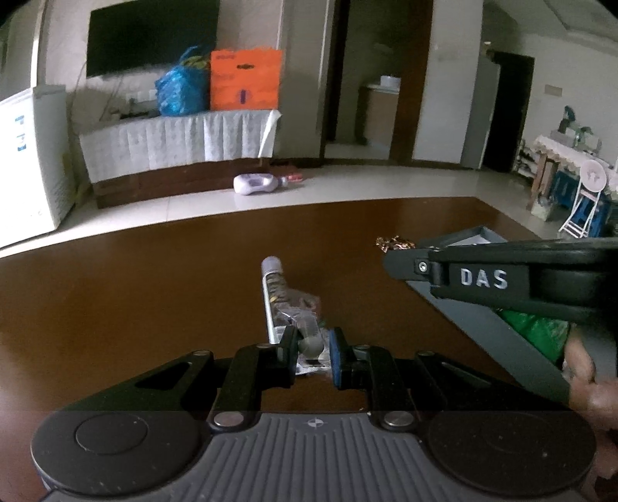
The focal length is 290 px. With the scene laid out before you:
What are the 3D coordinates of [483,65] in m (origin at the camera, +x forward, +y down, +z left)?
(2.328, -2.299, -1.971)

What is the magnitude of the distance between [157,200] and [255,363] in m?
1.79

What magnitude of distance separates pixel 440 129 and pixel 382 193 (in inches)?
55.46

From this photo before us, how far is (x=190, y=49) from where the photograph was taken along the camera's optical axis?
1306mm

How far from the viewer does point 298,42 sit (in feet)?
5.45

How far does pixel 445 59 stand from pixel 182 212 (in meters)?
2.77

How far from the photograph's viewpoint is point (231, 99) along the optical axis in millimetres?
1454

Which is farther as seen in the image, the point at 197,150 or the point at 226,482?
the point at 197,150

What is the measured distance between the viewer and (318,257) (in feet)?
1.15

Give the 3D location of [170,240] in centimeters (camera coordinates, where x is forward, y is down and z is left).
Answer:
(35.4, -2.9, 19.4)

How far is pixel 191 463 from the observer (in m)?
0.04

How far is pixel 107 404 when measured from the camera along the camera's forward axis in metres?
0.06

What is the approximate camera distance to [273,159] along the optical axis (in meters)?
2.12

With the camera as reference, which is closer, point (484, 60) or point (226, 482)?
point (226, 482)

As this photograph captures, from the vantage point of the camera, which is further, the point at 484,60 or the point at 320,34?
the point at 484,60

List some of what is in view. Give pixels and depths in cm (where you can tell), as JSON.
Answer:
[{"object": "brown table", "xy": [135, 293], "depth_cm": 26.5}, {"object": "clear crinkled packet", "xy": [303, 309]}, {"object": "long stick-shaped snack pack", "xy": [273, 297], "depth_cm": 25.5}]

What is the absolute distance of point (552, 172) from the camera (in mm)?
2001

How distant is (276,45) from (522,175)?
3.97m
